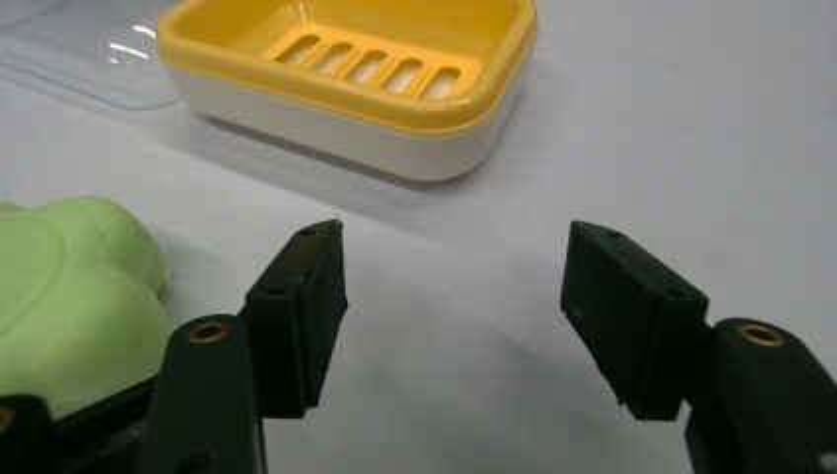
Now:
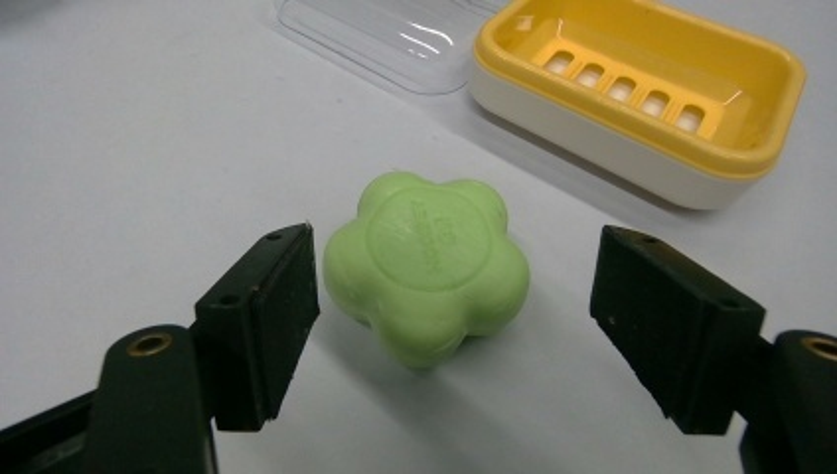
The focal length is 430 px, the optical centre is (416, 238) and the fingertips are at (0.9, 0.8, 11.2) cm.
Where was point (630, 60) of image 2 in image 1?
[381, 31]
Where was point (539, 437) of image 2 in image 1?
out of view
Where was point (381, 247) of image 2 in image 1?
out of view
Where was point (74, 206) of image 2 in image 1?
out of view
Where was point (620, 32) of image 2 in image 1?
[362, 3]
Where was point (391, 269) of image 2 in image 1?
out of view
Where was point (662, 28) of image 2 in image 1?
out of view
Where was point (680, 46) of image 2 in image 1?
[421, 6]
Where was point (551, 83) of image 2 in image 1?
[242, 67]
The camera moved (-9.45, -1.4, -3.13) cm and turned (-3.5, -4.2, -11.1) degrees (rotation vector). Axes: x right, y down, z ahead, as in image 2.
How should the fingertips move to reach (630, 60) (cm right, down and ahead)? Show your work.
Match in image 1: (381, 31)
Lens distortion: small
With the camera's turn undone = (381, 31) rotated by (3.5, 4.2, 11.1) degrees = (456, -2)
Disparity in x = 456 - 630 = -174 px
Pixels from centre = 456 - 416 = 40 px
Depth = (focal length * move right - pixels from centre * move ahead) / disparity = (430 * (-9.45) - 40 * (-3.13)) / (-174) = (-4063.5 - (-125.2)) / (-174) = -3938.3 / (-174) = 22.6 cm
Right of the camera ~ 11.4 cm
Down from the camera ~ -9.5 cm
From the fingertips = (right, down, depth) - fingertips = (11.4, -9.5, 22.6) - (0.9, 0.8, 11.2) = (10.5, -10.3, 11.4) cm
Between the fingers? no
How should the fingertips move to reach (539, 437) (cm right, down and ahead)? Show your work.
Match in image 1: out of view, so can't triangulate
Depth by eye ~ 13.4 cm
Right of the camera = (x - centre x) * depth / focal length = (539 - 416) * 13.4 / 430 = 3.8 cm
Down from the camera = (y - centre y) * depth / focal length = (437 - 238) * 13.4 / 430 = 6.2 cm
From the fingertips = (right, down, depth) - fingertips = (3.8, 6.2, 13.4) - (0.9, 0.8, 11.2) = (2.9, 5.4, 2.2) cm
Between the fingers? no
